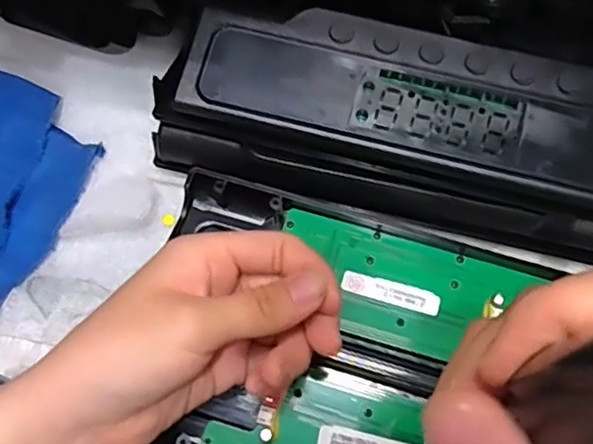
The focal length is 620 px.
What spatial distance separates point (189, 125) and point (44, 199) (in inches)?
3.70

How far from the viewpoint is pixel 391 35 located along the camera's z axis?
292 millimetres

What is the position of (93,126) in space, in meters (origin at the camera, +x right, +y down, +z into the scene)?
(-0.114, -0.054, 0.350)

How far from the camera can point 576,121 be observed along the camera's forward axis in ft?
0.924

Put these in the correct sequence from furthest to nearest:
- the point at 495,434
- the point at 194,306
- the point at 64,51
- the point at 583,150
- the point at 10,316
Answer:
the point at 64,51 → the point at 10,316 → the point at 583,150 → the point at 194,306 → the point at 495,434

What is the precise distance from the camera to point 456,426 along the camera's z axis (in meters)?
0.124

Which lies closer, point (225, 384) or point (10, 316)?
point (225, 384)

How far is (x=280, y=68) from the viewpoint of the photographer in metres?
0.286

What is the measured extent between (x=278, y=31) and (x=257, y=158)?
63 mm

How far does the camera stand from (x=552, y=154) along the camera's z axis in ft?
0.914

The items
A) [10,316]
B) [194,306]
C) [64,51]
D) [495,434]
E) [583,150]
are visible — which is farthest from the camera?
[64,51]

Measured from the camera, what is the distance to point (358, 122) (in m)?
0.282

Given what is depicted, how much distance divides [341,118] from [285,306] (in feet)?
0.296

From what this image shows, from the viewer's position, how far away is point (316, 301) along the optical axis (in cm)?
25.4

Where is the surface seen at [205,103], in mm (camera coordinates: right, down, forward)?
(-42, -55, 288)

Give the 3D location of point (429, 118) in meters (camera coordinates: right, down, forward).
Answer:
(0.061, -0.048, 0.282)

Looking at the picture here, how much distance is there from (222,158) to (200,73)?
48 mm

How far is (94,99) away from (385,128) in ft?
0.583

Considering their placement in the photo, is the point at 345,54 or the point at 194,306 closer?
the point at 194,306

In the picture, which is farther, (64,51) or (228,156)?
(64,51)

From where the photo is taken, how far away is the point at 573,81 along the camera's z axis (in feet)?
0.939

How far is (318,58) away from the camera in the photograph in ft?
0.944

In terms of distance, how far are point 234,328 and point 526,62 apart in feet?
0.596
